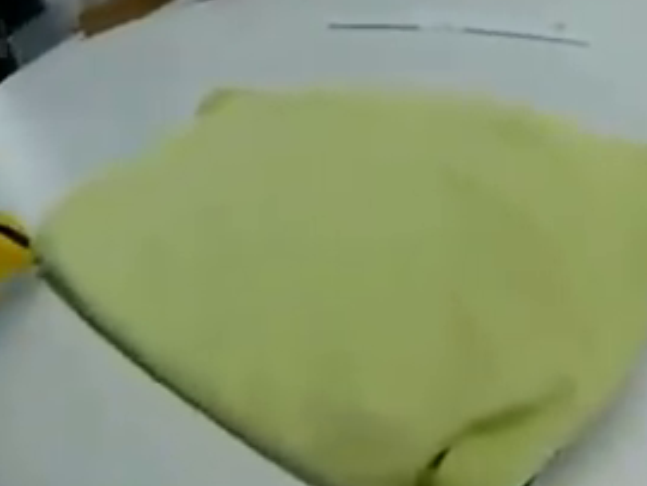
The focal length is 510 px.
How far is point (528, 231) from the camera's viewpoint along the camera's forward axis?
7.36 inches

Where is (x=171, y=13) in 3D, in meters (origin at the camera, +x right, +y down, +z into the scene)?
(-0.379, -0.523, 1.060)

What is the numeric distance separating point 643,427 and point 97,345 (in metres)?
0.230

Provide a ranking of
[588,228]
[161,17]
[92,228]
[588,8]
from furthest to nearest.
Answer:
[161,17], [588,8], [92,228], [588,228]

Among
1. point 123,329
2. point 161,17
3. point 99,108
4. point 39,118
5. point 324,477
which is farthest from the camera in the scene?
point 161,17

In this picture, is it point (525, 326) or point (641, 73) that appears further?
point (641, 73)

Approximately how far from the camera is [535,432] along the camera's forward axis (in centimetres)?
12.1

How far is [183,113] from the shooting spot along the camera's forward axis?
17.25 inches

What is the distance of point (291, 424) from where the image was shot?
0.157 metres

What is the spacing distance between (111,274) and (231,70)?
0.314 m

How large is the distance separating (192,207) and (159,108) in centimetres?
24.1

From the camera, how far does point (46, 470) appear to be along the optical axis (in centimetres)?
17.7

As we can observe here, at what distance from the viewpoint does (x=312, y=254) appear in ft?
0.713

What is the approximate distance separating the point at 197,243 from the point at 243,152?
8.7cm

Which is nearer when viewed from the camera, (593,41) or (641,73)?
(641,73)

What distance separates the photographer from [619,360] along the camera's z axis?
0.133 metres

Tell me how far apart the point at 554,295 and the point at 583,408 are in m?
0.046

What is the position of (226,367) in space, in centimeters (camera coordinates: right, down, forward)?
(-3.8, 4.5, 18.4)

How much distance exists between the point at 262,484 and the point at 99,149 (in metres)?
0.387

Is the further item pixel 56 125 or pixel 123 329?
pixel 56 125

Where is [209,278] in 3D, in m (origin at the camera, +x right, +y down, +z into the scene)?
(-0.053, 0.016, 0.228)

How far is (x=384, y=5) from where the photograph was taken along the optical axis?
22.52 inches

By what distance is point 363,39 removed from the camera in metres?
0.474
